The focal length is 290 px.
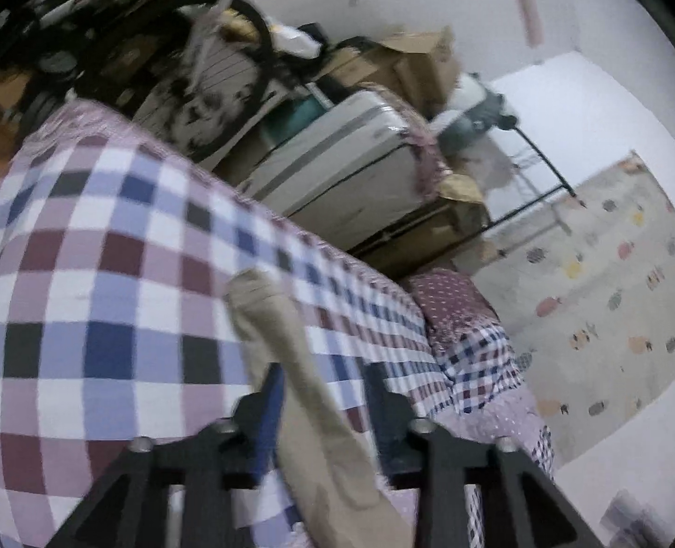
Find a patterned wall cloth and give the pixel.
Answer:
[609, 277]

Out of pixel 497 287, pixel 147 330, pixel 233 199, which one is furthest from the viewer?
pixel 497 287

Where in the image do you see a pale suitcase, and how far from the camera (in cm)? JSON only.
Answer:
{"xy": [342, 170], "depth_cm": 81.5}

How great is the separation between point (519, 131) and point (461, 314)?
115.8 centimetres

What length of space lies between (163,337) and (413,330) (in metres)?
0.59

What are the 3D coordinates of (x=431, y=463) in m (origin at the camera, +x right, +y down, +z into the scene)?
(0.025, 0.047, 0.058)

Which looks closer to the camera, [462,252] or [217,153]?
[217,153]

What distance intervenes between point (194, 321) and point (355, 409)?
160 mm

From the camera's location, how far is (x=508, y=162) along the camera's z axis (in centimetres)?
126.8

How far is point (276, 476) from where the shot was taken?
126 millimetres

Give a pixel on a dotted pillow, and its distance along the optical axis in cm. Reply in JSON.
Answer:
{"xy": [455, 301], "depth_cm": 79.1}

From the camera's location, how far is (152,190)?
0.15 m

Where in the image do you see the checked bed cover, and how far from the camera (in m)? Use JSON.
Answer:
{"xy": [94, 277], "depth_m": 0.097}

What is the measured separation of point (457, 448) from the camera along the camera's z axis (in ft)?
0.21

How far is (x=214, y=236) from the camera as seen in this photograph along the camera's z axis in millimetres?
186

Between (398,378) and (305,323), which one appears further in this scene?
(398,378)

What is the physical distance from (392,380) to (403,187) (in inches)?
28.33

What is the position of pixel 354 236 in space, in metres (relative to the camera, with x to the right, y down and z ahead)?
(0.064, -0.144, 1.105)

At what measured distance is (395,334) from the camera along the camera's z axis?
48.6cm

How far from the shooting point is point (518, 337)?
3.675 ft

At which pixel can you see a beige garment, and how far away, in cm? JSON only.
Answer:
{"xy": [309, 394], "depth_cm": 17.3}

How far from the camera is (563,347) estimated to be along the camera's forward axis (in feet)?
3.26
